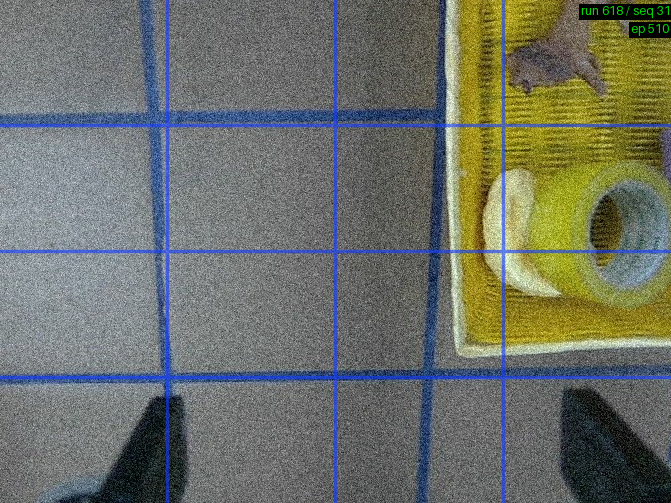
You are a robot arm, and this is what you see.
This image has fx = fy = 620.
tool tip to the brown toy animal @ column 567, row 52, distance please Approximately 37.9 cm.
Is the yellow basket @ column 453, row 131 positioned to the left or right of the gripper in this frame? Right.
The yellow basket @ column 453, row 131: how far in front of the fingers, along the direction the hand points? Approximately 29.0 cm.
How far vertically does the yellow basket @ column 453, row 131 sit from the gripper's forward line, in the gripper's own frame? Up: 6.7 cm.
